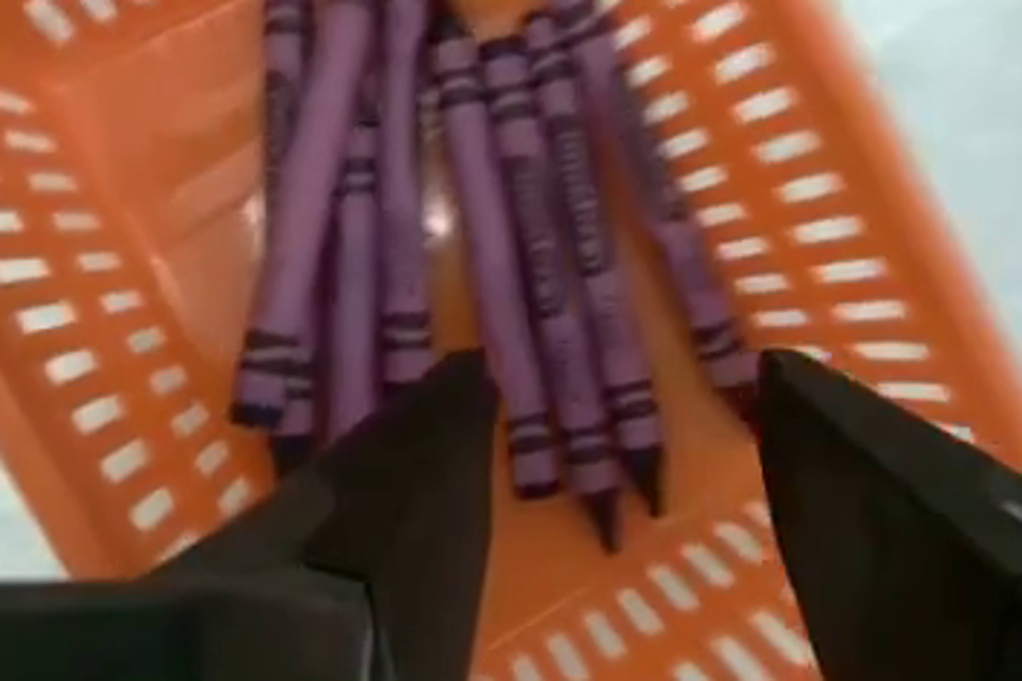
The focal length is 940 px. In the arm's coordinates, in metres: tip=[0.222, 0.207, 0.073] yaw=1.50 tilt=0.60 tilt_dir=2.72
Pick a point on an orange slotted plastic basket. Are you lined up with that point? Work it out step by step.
Orange slotted plastic basket: at (44, 255)
Spot straight below the gripper: (529, 410)
Error right in the image ≈ -0.073 m
Error up in the image ≈ 0.021 m
Image right, in the arm's axes = (cos(yaw), sin(yaw)) = (cos(1.50), sin(1.50)) = (0.071, 0.997)
Image up, in the arm's axes = (-sin(yaw), cos(yaw)) = (-0.997, 0.071)
Move = error right · image right + error up · image up = -0.073 · (0.071, 0.997) + 0.021 · (-0.997, 0.071) = (-0.026, -0.071) m
Target = tip + move = (0.222, 0.207) + (-0.026, -0.071) = (0.196, 0.136) m
Length of the move = √((-0.026)² + (-0.071)²) = 0.076 m
Lined up (within 0.02 m)? 0.076 ≥ 0.02, so no
